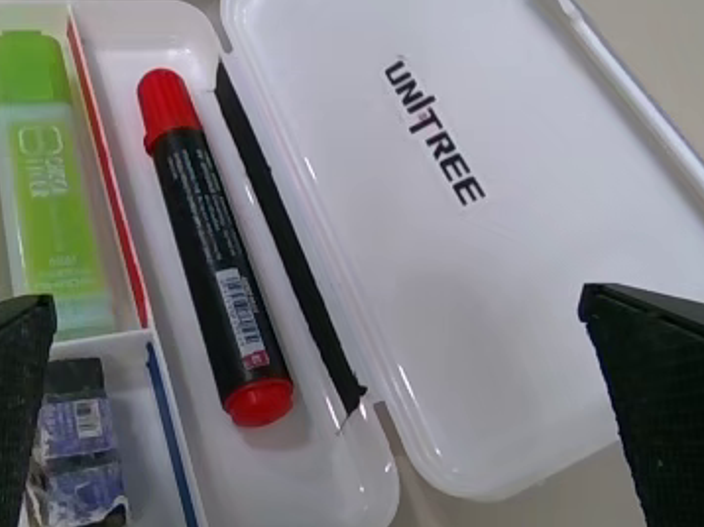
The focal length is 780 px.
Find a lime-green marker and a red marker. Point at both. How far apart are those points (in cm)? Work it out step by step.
Lime-green marker: pixel (44, 183), depth: about 22.7 cm
Red marker: pixel (213, 252), depth: about 22.1 cm
Gap in the image plane: about 5.4 cm
Depth gap = 22.7 - 22.1 = 0.6 cm
Straight-line distance = sqrt(gap in the image plane^2 + depth gap^2) = sqrt(5.4^2 + 0.6^2) = 5.4 cm
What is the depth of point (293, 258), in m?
0.231
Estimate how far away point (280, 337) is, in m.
0.222
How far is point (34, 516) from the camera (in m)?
0.174
